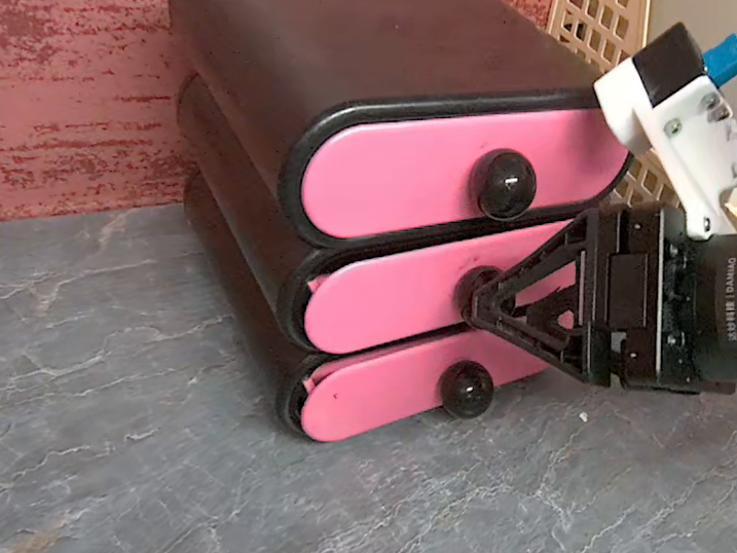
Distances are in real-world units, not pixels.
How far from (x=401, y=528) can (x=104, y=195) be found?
347mm

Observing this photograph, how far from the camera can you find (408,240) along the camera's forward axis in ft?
1.076

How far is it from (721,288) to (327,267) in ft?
0.555

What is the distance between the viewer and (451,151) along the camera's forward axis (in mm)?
308

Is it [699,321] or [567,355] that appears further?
[567,355]

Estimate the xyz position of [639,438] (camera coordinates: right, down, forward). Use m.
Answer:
(0.172, 0.095, 0.407)

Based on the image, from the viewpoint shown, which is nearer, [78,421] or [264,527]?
[264,527]

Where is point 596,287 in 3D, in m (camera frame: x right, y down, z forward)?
(0.091, 0.004, 0.262)

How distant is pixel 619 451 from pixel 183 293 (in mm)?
293

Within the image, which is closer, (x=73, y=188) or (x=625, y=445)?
(x=625, y=445)

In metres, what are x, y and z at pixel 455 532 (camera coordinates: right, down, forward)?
(0.047, 0.124, 0.349)

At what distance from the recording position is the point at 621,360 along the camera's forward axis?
25.2 cm

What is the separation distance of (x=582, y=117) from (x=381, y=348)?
0.148 metres

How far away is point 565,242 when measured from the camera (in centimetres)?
28.3

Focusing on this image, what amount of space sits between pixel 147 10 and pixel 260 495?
0.317m

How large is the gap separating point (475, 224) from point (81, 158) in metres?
0.327

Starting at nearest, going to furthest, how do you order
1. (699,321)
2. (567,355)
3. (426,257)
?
(699,321) → (567,355) → (426,257)

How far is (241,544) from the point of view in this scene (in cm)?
34.1

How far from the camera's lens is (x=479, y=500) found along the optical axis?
1.202ft

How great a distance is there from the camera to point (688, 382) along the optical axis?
25.4 cm

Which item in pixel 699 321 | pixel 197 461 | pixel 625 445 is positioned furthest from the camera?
pixel 625 445

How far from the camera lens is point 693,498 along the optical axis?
37.4cm

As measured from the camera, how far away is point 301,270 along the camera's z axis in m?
0.323
